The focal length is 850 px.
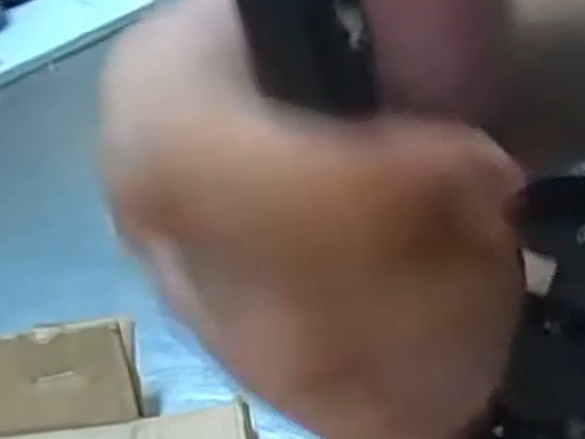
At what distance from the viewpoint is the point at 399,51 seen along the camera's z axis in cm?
15.0

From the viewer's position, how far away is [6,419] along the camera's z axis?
255 mm

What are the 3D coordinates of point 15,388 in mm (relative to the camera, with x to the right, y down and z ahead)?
(-85, 52, 254)

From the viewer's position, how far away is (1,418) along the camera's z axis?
255mm

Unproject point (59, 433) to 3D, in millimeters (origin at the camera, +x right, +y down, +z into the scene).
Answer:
(-71, 65, 254)

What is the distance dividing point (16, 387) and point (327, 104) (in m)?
0.156

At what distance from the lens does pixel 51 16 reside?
0.527 metres

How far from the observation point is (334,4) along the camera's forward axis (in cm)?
14.2

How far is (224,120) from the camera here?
0.318ft

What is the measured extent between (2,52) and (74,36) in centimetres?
4.1

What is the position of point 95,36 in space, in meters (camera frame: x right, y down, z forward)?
(-0.116, -0.106, 0.501)

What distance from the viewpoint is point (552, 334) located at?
0.213m

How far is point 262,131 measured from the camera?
0.096 m

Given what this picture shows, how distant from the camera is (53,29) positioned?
0.510m
